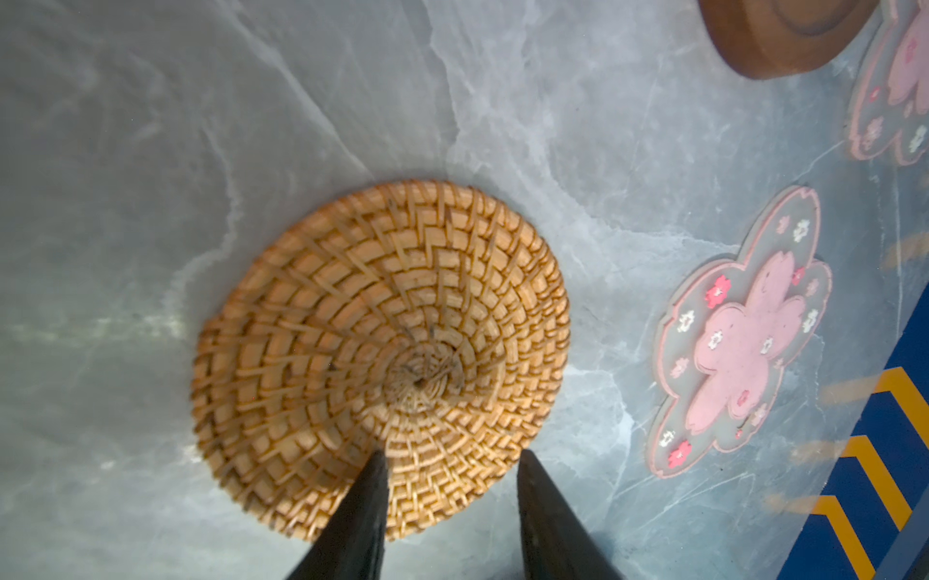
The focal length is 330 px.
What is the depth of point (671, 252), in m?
0.13
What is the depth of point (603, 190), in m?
0.11
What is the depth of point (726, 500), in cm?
24.2
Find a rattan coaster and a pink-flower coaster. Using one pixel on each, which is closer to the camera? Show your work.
Rattan coaster: pixel (388, 333), depth ≈ 8.7 cm
Pink-flower coaster: pixel (746, 309), depth ≈ 17.0 cm
Comparison: 8.7 < 17.0
Answer: rattan coaster
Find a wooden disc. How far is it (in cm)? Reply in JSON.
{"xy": [772, 37], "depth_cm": 10.6}
